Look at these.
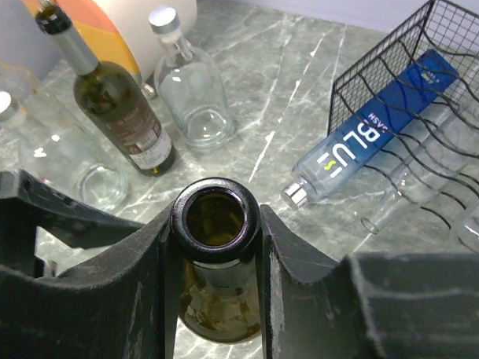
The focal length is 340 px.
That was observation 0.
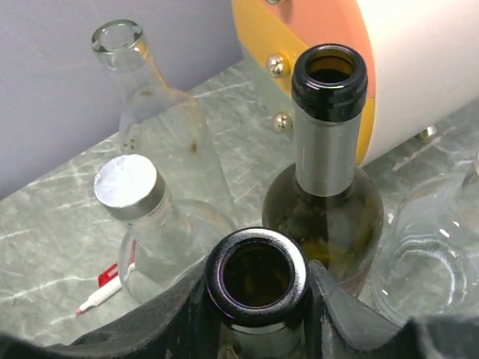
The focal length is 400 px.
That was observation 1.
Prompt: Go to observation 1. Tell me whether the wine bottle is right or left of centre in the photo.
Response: Right.

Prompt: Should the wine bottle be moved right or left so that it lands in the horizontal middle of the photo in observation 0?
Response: Right.

